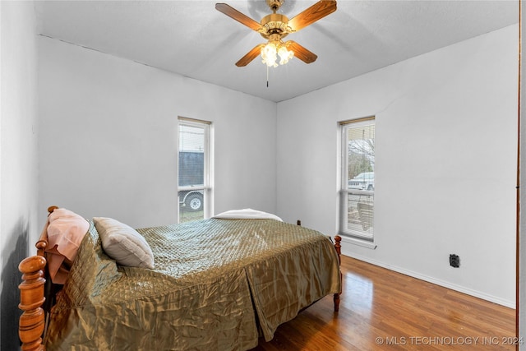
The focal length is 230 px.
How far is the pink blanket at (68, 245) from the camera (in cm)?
118.5
